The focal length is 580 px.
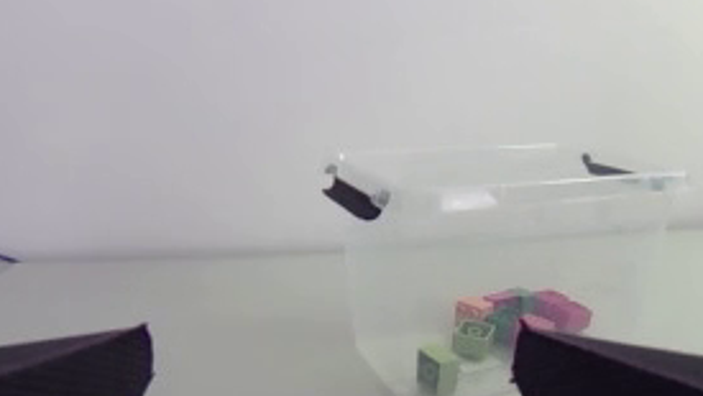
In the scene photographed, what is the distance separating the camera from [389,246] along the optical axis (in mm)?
394

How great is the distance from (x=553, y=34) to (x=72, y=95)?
0.705m

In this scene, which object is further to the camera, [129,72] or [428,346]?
[129,72]

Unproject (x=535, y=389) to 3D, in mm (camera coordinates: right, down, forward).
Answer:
(34, 35, 98)

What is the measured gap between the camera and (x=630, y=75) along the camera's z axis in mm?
857

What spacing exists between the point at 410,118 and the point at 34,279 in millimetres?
560

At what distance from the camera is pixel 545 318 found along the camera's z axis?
42.9 cm

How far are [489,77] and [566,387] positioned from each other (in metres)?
0.776

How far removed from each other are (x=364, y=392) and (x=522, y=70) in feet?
1.849

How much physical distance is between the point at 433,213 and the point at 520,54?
549 millimetres

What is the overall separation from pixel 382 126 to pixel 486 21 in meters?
0.219

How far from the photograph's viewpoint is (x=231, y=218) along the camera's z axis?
79.8cm

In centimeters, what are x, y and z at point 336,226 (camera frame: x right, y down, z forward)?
(-2.2, 4.0, 82.5)

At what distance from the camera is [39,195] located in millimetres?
743

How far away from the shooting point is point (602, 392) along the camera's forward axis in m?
0.076

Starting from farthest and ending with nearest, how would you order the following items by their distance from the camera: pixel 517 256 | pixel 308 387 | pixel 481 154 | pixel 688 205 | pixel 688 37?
pixel 688 205 > pixel 688 37 > pixel 481 154 > pixel 308 387 > pixel 517 256

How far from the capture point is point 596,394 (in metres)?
0.077

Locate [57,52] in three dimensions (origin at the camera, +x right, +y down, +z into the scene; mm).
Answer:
(-403, -200, 706)

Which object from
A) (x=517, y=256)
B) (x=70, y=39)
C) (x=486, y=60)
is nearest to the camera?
(x=517, y=256)

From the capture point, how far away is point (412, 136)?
0.817 m

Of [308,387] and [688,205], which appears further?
[688,205]

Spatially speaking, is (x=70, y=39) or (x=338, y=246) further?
(x=338, y=246)

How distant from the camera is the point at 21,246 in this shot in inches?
29.64
